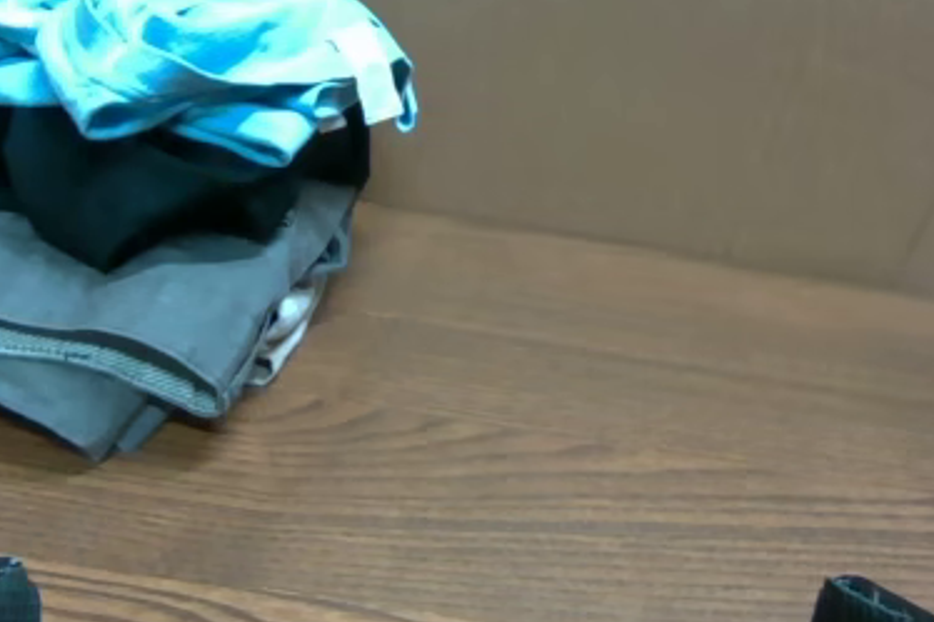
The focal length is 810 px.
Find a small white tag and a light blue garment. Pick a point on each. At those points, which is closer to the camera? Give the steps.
Small white tag: pixel (358, 43), depth ≈ 38.3 cm
Light blue garment: pixel (196, 43), depth ≈ 32.9 cm
Compare the depths: 32.9 < 38.3
Closer: light blue garment
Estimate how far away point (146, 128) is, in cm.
32.4
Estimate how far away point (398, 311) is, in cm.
48.9
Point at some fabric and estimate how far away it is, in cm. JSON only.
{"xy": [108, 196], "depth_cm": 32.3}
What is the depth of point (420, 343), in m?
0.462
